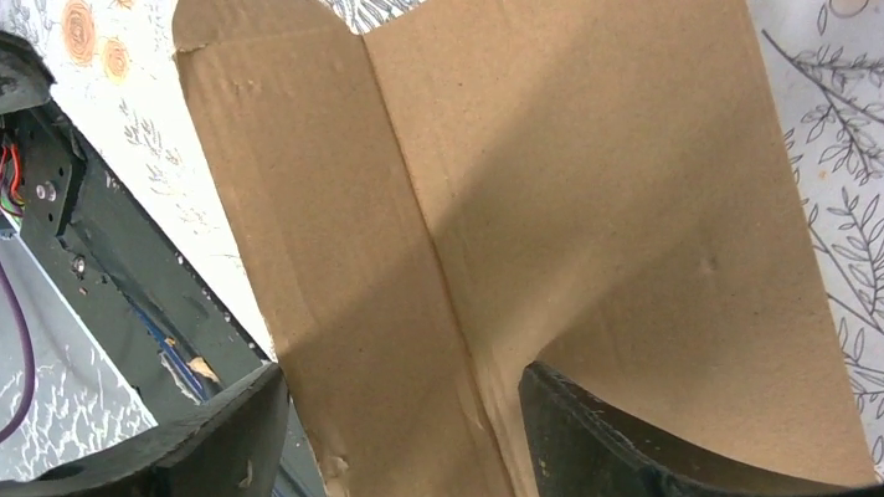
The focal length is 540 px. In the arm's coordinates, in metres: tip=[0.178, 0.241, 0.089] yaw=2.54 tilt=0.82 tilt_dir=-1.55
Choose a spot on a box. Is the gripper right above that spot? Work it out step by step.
Box: pixel (502, 174)
Spot straight below the gripper: (404, 370)
Error right in the picture ≈ 0.017 m
Error up in the picture ≈ 0.053 m
Picture right, in the arm's axes = (cos(yaw), sin(yaw)) = (cos(2.54), sin(2.54)) = (-0.824, 0.566)
Picture up, in the arm's axes = (-sin(yaw), cos(yaw)) = (-0.566, -0.824)
Move = error right × picture right + error up × picture up = 0.017 × (-0.824, 0.566) + 0.053 × (-0.566, -0.824) = (-0.044, -0.034) m
Target = tip + move = (0.178, 0.241) + (-0.044, -0.034) = (0.134, 0.207) m
Length of the move = √((-0.044)² + (-0.034)²) = 0.056 m
Lined up (within 0.02 m)? 0.056 ≥ 0.02, so no
